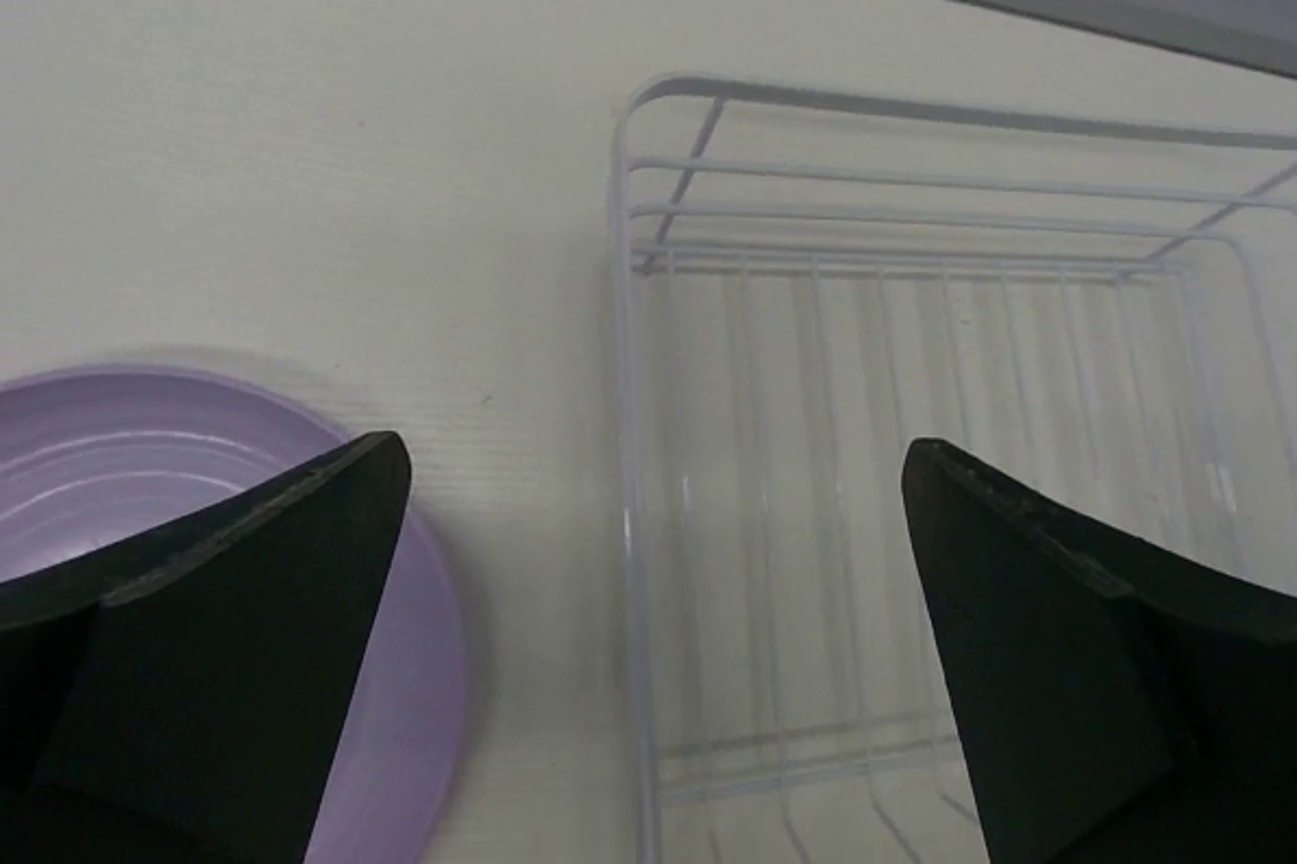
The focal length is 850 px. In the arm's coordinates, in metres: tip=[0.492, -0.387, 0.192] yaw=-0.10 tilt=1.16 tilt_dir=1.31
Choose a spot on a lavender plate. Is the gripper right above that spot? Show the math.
Lavender plate: pixel (114, 451)
Going straight down, the gripper lands at: (514, 512)
Offset right in the image ≈ -0.126 m
Offset up in the image ≈ 0.016 m
Image right, in the arm's axes = (cos(yaw), sin(yaw)) = (cos(-0.10), sin(-0.10)) = (0.995, -0.100)
Image up, in the arm's axes = (-sin(yaw), cos(yaw)) = (0.100, 0.995)
Move = offset right × image right + offset up × image up = -0.126 × (0.995, -0.100) + 0.016 × (0.100, 0.995) = (-0.124, 0.029) m
Goal = tip + move = (0.492, -0.387) + (-0.124, 0.029) = (0.368, -0.358) m
Distance to move = √((-0.124)² + 0.029²) = 0.127 m
Lined up (within 0.02 m)? 0.127 ≥ 0.02, so no
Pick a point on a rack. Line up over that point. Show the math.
Rack: pixel (1134, 310)
Going straight down, the gripper lands at: (514, 512)
Offset right in the image ≈ 0.284 m
Offset up in the image ≈ 0.100 m
Image right, in the arm's axes = (cos(yaw), sin(yaw)) = (cos(-0.10), sin(-0.10)) = (0.995, -0.100)
Image up, in the arm's axes = (-sin(yaw), cos(yaw)) = (0.100, 0.995)
Move = offset right × image right + offset up × image up = 0.284 × (0.995, -0.100) + 0.100 × (0.100, 0.995) = (0.293, 0.071) m
Goal = tip + move = (0.492, -0.387) + (0.293, 0.071) = (0.785, -0.316) m
Distance to move = √(0.293² + 0.071²) = 0.301 m
Lined up to begin with (within 0.02 m)? 0.301 ≥ 0.02, so no
